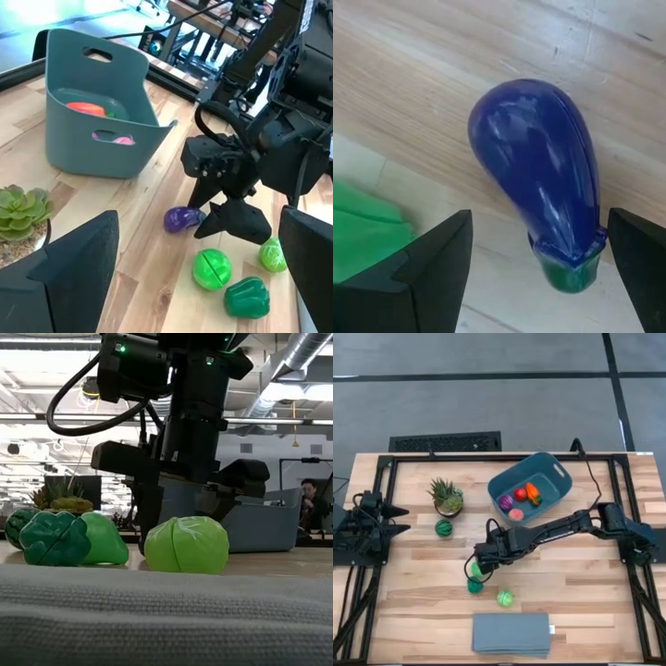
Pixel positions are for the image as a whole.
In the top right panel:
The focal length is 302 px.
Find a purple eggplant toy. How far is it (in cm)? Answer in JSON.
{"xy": [538, 180], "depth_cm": 8.5}
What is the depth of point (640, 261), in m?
0.08
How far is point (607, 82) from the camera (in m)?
0.11
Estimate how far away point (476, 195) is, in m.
0.12
